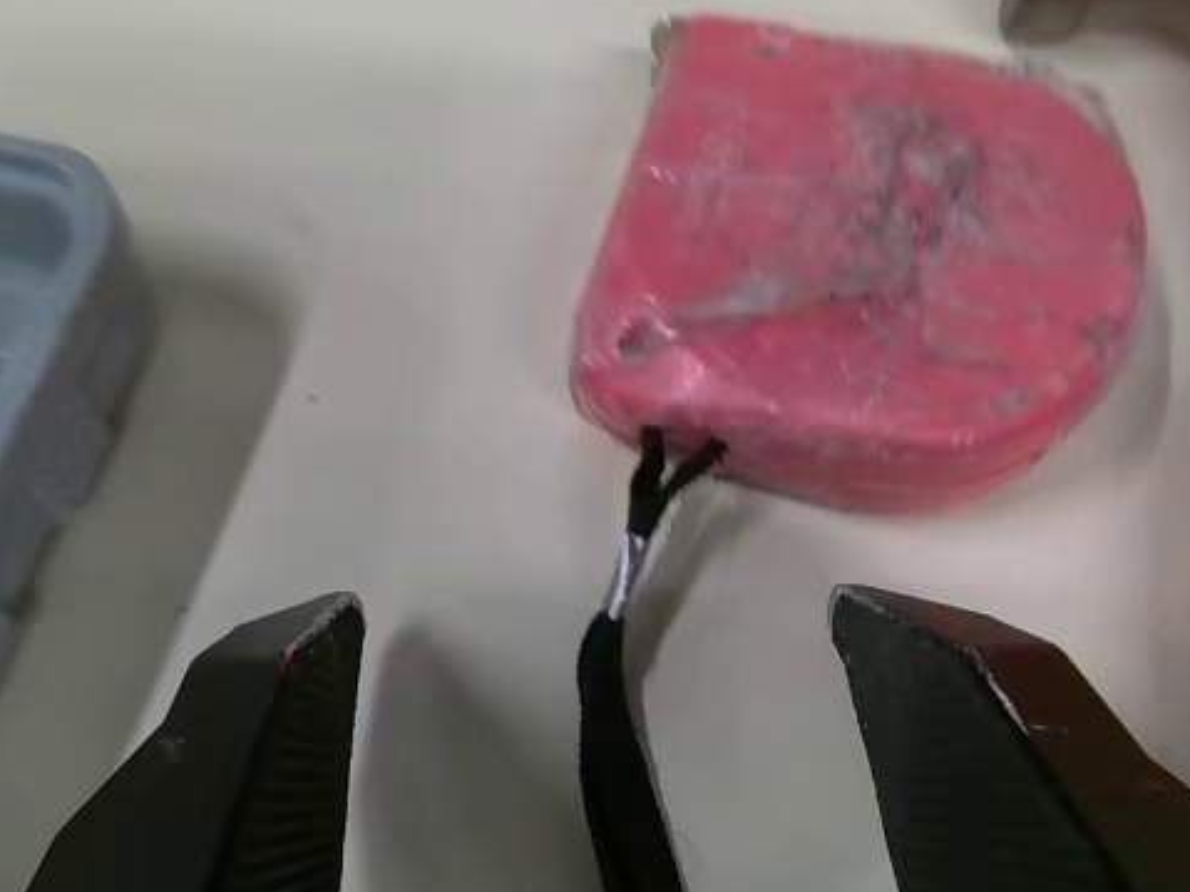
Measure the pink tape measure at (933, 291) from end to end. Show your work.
Real size ≈ 6.0 cm
Opposite edges: (617, 201), (1126, 347)
Size in the image = √((1126 − 617)² + (347 − 201)²) = 530 px
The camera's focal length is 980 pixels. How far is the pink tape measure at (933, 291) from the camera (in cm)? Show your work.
Distance from the camera = focal length × real size / size in the image = 980 × 6.0 / 530 = 11.1 cm
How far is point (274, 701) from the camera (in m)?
0.08
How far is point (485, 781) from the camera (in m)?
0.10
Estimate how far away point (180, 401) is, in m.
0.12
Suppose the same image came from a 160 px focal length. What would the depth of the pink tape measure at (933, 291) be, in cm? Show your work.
Distance from the camera = focal length × real size / size in the image = 160 × 6.0 / 530 = 1.8 cm
